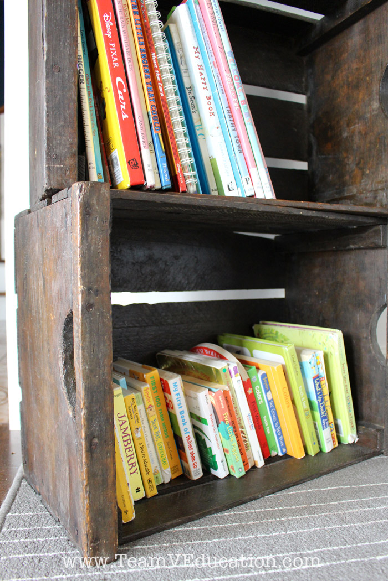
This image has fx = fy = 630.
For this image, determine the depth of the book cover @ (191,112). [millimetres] 863 mm
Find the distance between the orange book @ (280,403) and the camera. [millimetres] 933 mm
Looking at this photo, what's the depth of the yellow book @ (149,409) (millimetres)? 851 mm
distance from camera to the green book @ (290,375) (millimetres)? 933 mm
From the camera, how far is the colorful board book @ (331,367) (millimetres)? 983 mm
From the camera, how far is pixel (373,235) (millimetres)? 970 mm
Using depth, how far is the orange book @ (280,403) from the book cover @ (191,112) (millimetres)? 439 mm
